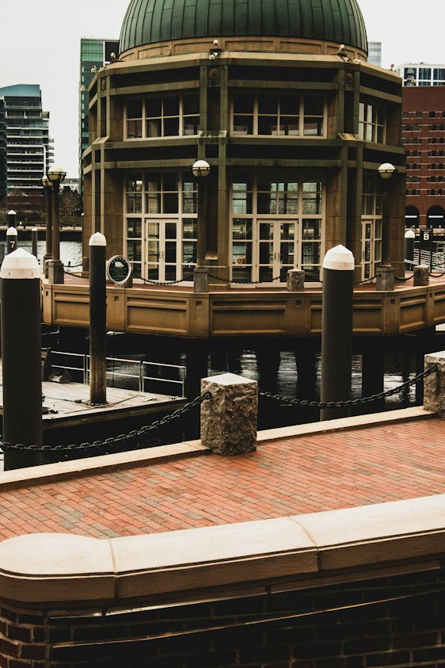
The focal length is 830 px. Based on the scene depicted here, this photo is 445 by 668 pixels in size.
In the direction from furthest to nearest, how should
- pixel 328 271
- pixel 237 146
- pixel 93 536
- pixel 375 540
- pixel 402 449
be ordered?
pixel 237 146 → pixel 328 271 → pixel 402 449 → pixel 93 536 → pixel 375 540

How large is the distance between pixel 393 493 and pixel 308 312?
44.0 ft

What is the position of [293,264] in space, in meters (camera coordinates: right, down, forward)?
(2.47, -2.45, 29.10)

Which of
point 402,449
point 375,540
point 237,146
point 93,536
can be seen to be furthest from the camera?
point 237,146

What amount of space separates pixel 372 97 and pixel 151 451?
22.1 metres

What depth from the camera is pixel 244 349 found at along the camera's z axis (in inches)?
896

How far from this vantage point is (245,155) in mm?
27636

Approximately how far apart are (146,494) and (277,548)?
5.18 meters

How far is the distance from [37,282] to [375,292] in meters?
12.7

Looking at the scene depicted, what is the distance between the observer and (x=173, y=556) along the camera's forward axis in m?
4.01

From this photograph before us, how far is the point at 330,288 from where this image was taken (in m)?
14.0

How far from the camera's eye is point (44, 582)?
3810 millimetres

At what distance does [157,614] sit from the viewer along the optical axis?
13.1ft

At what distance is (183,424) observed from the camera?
23921 mm

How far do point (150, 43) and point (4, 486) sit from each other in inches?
995

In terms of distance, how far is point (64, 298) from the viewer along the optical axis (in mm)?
25317

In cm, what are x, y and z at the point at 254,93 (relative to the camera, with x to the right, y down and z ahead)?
(106, -798, 2724)

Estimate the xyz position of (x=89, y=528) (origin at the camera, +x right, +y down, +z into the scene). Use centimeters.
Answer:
(-128, 186, 804)

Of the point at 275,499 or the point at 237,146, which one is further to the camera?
the point at 237,146

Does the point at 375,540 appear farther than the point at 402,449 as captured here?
No

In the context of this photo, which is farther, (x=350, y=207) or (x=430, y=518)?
(x=350, y=207)

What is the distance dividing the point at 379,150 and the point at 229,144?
6.26 metres

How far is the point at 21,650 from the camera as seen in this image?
3946 mm
